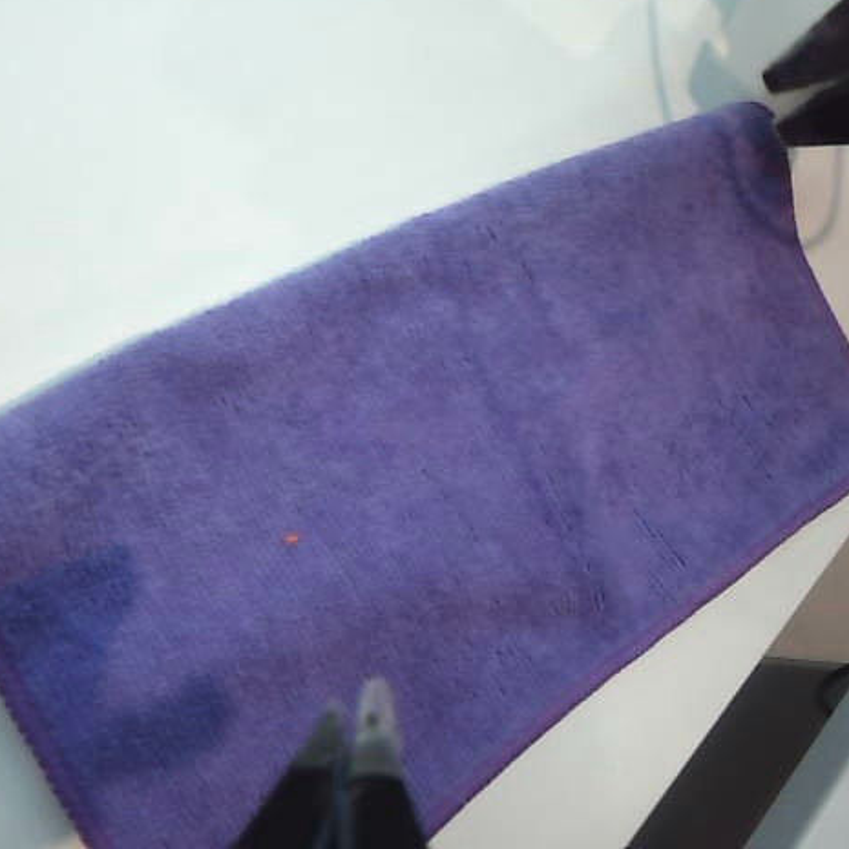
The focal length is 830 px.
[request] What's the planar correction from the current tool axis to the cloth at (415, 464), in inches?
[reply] 0.2 inches right / 1.6 inches down
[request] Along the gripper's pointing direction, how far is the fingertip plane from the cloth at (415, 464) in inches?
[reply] 4.9 inches
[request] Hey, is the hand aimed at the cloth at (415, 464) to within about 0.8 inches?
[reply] no
